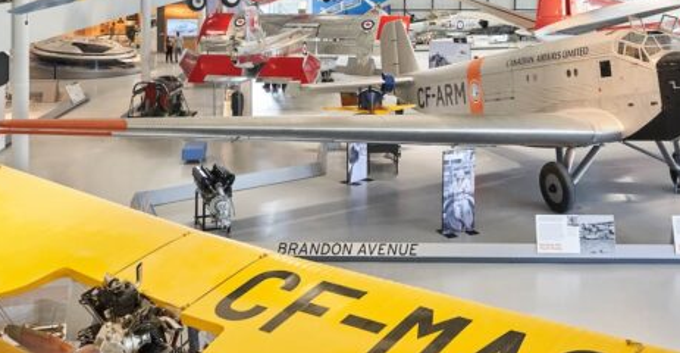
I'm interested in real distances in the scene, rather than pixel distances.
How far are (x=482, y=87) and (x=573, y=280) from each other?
5.57m

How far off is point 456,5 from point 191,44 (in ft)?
74.0

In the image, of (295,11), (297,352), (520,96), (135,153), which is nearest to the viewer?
(297,352)

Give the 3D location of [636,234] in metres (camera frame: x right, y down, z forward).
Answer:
(3.88, 0.76, 11.78)

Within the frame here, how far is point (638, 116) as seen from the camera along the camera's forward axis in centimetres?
1236

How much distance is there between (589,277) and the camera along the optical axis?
33.0 ft

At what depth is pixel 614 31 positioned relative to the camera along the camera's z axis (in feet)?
42.5

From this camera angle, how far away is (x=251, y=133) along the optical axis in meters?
11.3

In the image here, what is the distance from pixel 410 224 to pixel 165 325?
8.27m

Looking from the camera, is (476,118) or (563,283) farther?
(476,118)

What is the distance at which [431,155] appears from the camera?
1767cm

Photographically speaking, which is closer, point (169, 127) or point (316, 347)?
point (316, 347)

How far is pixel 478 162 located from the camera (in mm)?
16893

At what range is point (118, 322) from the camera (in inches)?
174

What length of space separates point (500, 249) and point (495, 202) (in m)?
3.15

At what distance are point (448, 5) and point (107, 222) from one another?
46.6 metres

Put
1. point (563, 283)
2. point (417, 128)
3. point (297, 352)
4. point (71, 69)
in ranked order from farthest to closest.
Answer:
point (71, 69), point (417, 128), point (563, 283), point (297, 352)

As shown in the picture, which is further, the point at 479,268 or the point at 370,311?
the point at 479,268

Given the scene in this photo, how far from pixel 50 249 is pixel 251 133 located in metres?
6.23

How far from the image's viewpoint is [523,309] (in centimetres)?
905

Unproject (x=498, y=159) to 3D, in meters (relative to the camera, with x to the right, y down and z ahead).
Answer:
(2.98, -0.32, 17.12)

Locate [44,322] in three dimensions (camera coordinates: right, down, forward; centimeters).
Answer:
(-254, 127, 823)

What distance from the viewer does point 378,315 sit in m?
4.01
